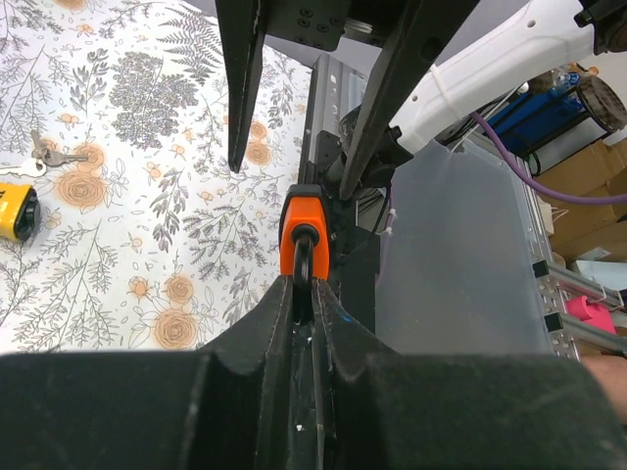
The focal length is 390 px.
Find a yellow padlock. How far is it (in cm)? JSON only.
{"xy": [21, 210], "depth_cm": 32.3}
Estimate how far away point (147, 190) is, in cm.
41.9
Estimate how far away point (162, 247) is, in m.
0.40
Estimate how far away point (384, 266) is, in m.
0.55
